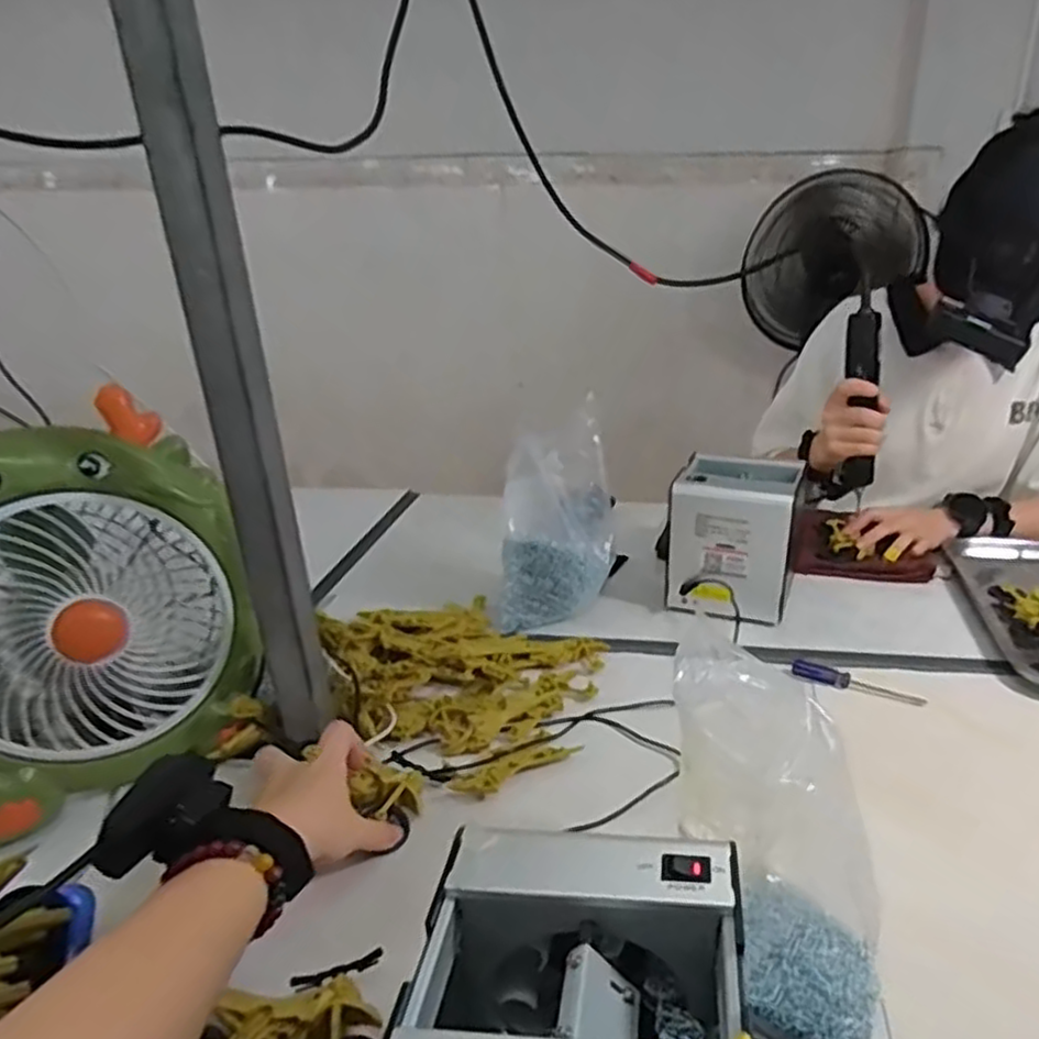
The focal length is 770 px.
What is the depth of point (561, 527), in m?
0.744
